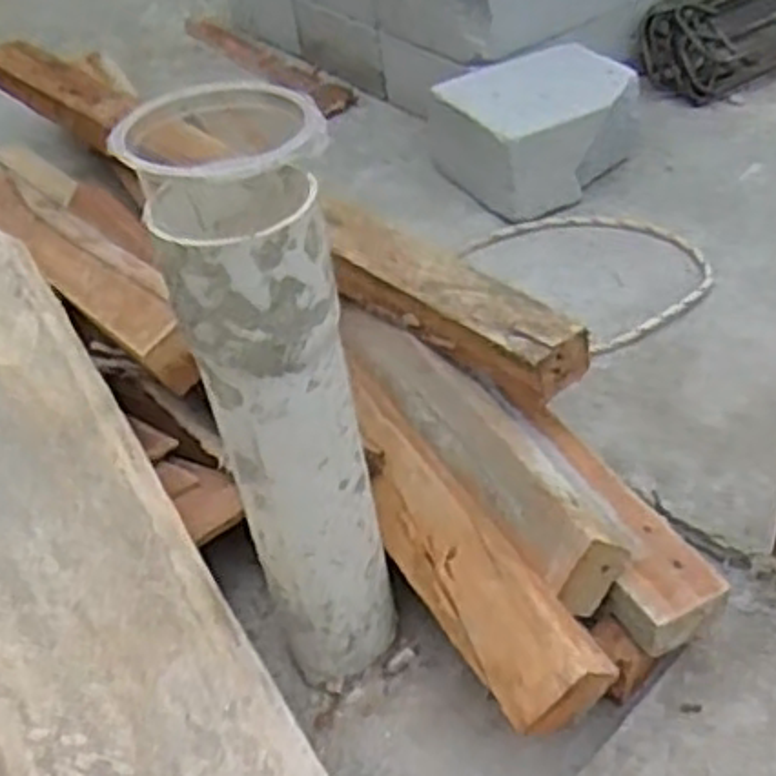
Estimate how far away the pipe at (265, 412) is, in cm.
59.7
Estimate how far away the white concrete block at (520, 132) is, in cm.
113.6
